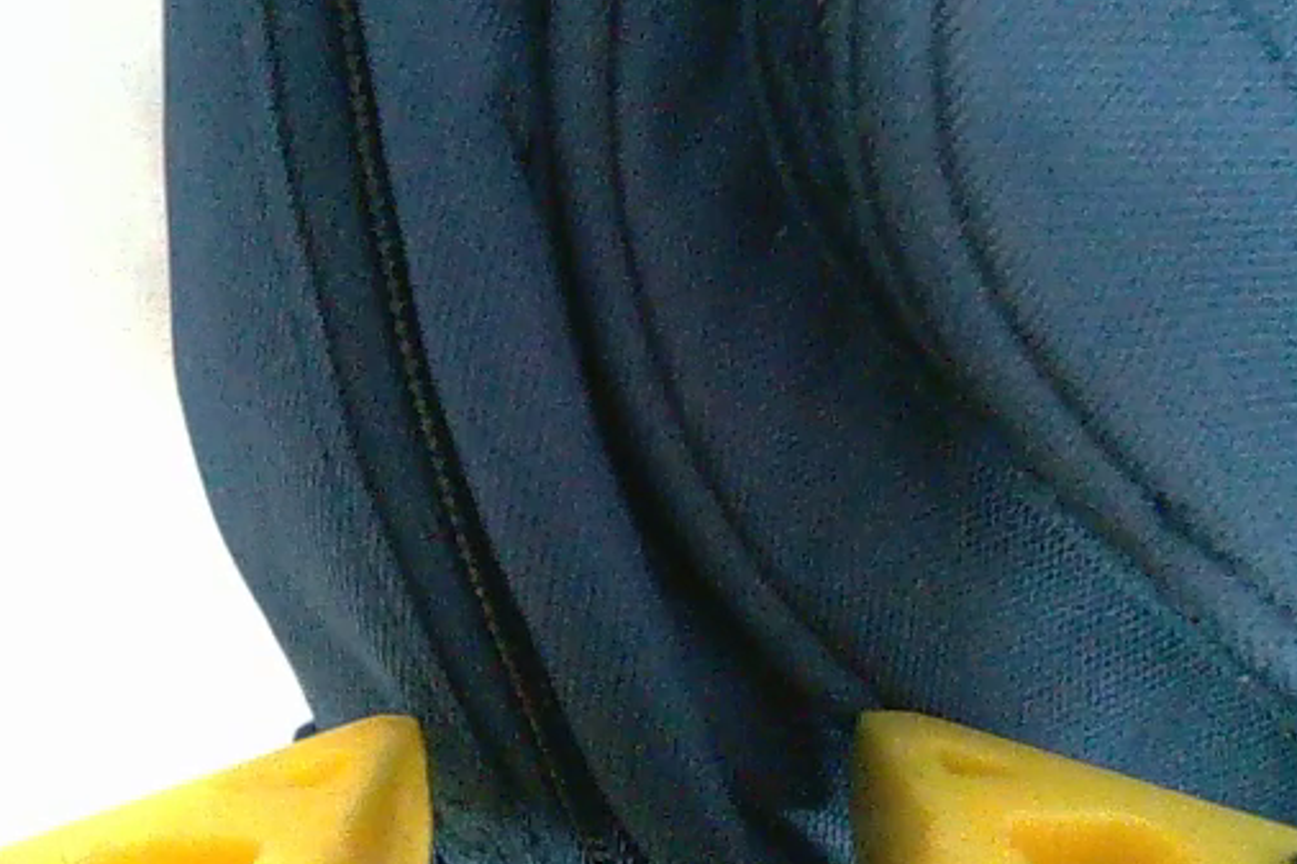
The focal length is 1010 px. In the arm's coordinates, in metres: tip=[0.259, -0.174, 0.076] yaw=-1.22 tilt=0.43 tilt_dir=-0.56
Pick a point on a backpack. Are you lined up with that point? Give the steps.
Backpack: at (1034, 288)
Going straight down, the gripper lands at: (643, 757)
Error right in the picture ≈ 0.028 m
Error up in the picture ≈ 0.043 m
Picture right, in the arm's axes = (cos(yaw), sin(yaw)) = (cos(-1.22), sin(-1.22)) = (0.344, -0.939)
Picture up, in the arm's axes = (-sin(yaw), cos(yaw)) = (0.939, 0.344)
Move = error right * picture right + error up * picture up = 0.028 * (0.344, -0.939) + 0.043 * (0.939, 0.344) = (0.050, -0.012) m
New position = tip + move = (0.259, -0.174) + (0.050, -0.012) = (0.309, -0.186) m
Length of the move = sqrt(0.050^2 + (-0.012)^2) = 0.051 m
Lined up (within 0.02 m)? 0.051 >= 0.02, so no
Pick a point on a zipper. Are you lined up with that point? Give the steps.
Zipper: at (454, 514)
Going straight down, the gripper lands at: (643, 757)
Error right in the picture ≈ -0.016 m
Error up in the picture ≈ 0.024 m
Picture right, in the arm's axes = (cos(yaw), sin(yaw)) = (cos(-1.22), sin(-1.22)) = (0.344, -0.939)
Picture up, in the arm's axes = (-sin(yaw), cos(yaw)) = (0.939, 0.344)
Move = error right * picture right + error up * picture up = -0.016 * (0.344, -0.939) + 0.024 * (0.939, 0.344) = (0.017, 0.023) m
New position = tip + move = (0.259, -0.174) + (0.017, 0.023) = (0.276, -0.151) m
Length of the move = sqrt(0.017^2 + 0.023^2) = 0.029 m
Lined up (within 0.02 m)? 0.029 >= 0.02, so no
